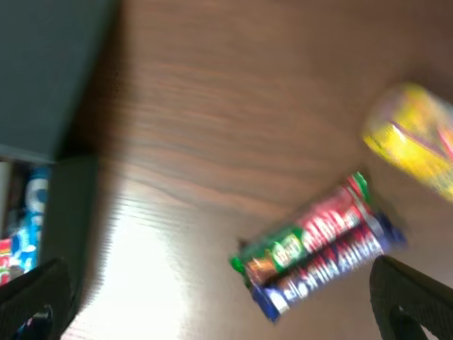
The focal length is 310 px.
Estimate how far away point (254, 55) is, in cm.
26.8
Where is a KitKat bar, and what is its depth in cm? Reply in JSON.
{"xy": [337, 212], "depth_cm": 26.9}
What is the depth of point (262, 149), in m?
0.28
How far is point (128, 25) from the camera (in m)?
0.27
